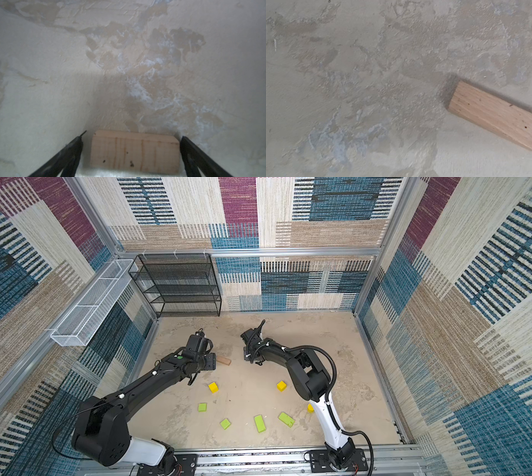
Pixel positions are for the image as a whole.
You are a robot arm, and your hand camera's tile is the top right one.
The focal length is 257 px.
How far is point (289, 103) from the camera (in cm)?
22.9
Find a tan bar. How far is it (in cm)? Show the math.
Location: (497, 115)
Opposite edges: (490, 132), (505, 101)
Span in the image = √((505 − 490)² + (132 − 101)²) = 34 px
Real span ≈ 2.6 cm
Depth = focal length × real span / span in the image = 257 × 2.6 / 34 = 19.7 cm
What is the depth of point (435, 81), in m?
0.229
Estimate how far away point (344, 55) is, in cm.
23.9
